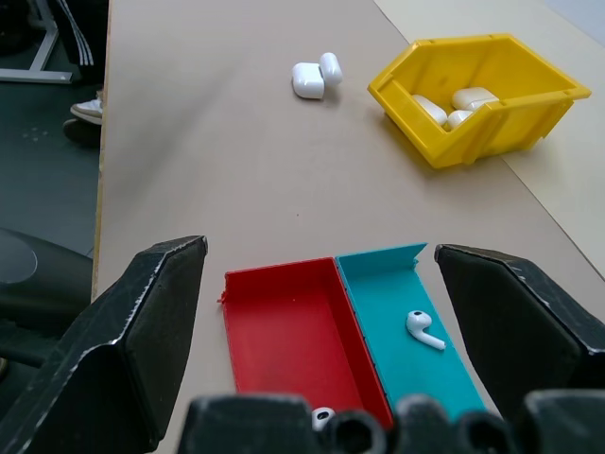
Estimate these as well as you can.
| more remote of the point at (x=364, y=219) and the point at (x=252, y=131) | point at (x=252, y=131) |
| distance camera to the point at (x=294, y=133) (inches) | 14 |
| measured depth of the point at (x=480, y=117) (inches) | 12 |
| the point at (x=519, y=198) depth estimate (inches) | 14 |
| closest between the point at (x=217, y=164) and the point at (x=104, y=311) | point at (x=104, y=311) |
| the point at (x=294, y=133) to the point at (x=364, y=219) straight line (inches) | 5 |
